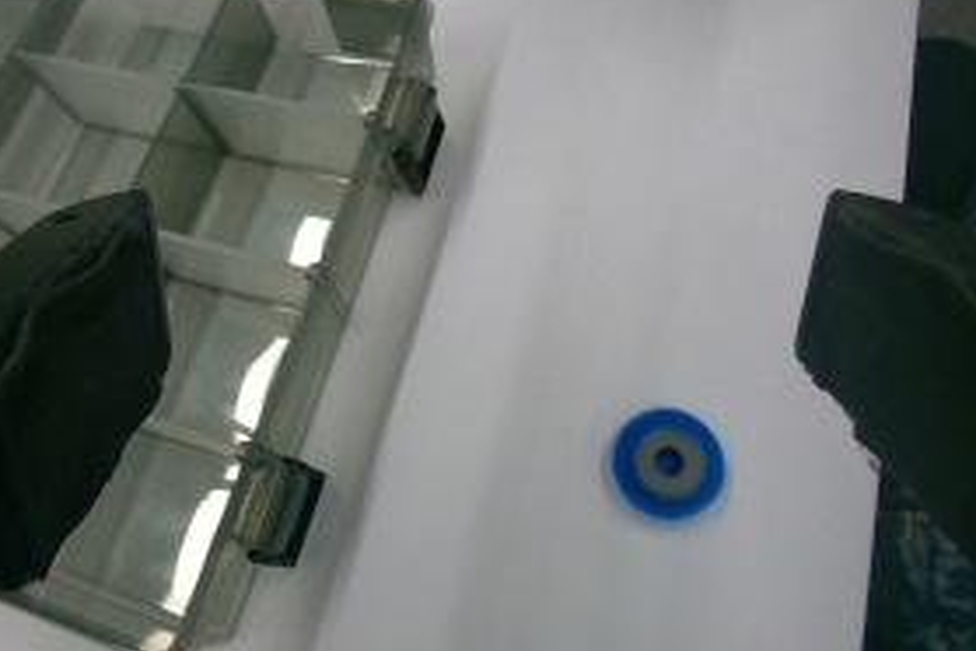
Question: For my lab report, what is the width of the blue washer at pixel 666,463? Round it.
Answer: 3 cm.

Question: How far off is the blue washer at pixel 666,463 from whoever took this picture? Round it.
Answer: 20 cm.

